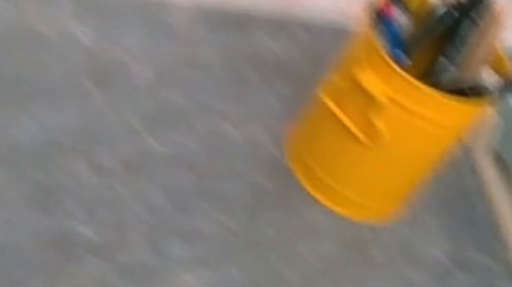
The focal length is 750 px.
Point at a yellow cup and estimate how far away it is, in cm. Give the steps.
Pixel: (377, 132)
Opposite edges: (316, 93), (437, 172)
Span in pixels = √((437 - 316)² + (172 - 93)²) = 145 px
Real span ≈ 8.8 cm
Distance = focal length × real span / span in pixels = 750 × 8.8 / 145 = 45.5 cm
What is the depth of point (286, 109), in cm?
52.3
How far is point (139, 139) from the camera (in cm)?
45.8
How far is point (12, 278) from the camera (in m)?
0.371
